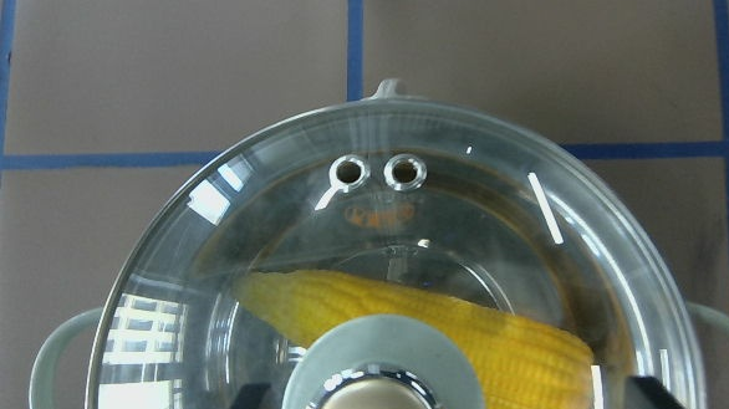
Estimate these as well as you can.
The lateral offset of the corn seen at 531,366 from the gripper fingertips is 4.7 cm right.
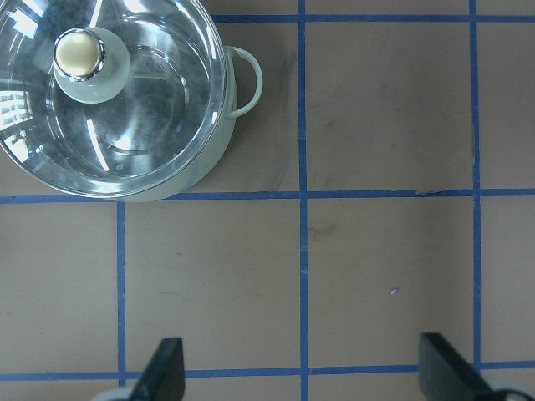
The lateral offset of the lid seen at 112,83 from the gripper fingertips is 15.3 cm left.
